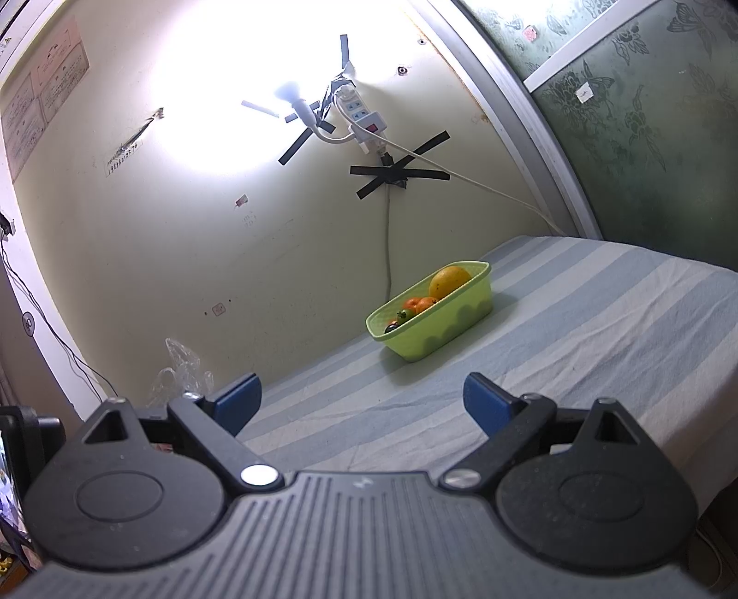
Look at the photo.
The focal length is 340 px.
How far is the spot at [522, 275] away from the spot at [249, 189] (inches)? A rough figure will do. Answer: 23in
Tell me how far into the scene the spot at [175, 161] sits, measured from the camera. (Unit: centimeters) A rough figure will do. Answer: 71cm
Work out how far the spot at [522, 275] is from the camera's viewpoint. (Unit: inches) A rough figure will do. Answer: 18in
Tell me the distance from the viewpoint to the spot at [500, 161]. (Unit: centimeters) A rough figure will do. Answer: 67cm
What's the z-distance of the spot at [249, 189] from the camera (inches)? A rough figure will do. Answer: 28in
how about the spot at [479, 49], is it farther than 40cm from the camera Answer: yep
